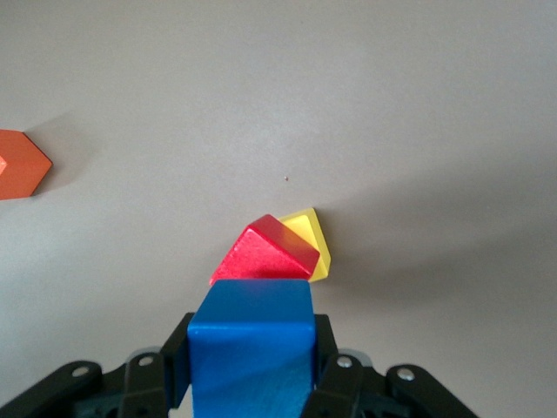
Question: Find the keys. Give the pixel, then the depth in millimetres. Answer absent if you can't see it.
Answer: absent

Question: Can you estimate how far the surface at <243, 405> is from the surface at <273, 148>? No need to be exact.
Answer: About 208mm

